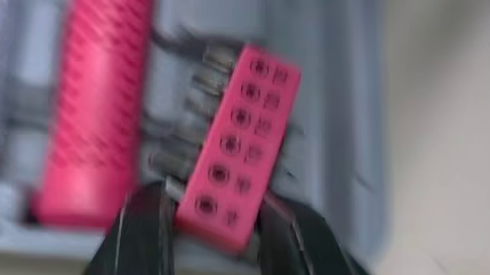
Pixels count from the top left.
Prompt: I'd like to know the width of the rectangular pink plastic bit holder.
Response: 1.7 cm.

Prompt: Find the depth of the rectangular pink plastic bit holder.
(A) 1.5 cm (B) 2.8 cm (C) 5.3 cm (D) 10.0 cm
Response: D

